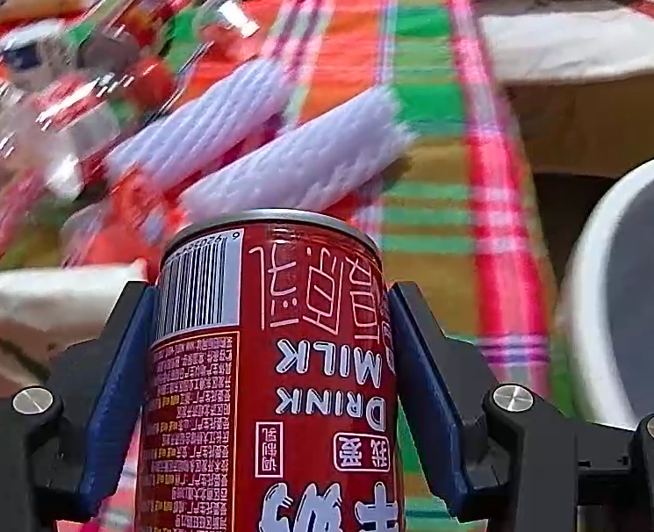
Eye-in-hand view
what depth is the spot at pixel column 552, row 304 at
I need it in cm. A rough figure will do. About 21cm.
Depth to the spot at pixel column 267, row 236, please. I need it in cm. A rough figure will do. Roughly 10cm from the viewpoint.
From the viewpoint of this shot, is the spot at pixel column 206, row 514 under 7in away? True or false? true
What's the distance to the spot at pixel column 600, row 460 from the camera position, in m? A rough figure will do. The camera is 0.07m from the spot at pixel column 600, row 460.
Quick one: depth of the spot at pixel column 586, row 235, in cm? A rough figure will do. It's roughly 22cm from the lens.
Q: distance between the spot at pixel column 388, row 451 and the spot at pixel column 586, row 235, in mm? Best guess: 171mm.
